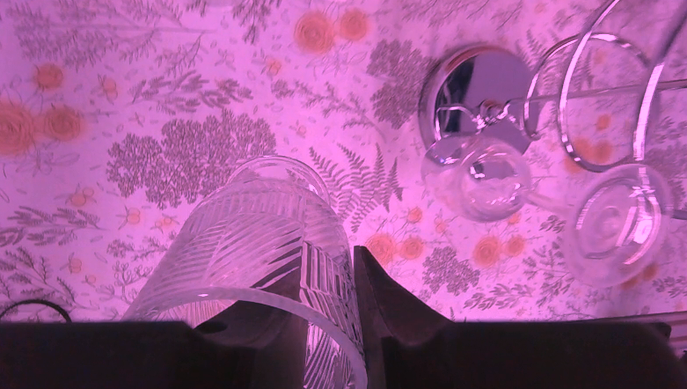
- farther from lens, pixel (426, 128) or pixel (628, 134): pixel (628, 134)
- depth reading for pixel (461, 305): 48.0 cm
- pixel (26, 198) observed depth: 32.4 cm
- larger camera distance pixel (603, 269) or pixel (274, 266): pixel (603, 269)
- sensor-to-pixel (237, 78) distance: 35.7 cm
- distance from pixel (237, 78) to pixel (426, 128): 20.2 cm
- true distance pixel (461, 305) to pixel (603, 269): 28.5 cm
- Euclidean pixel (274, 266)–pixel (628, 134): 58.3 cm
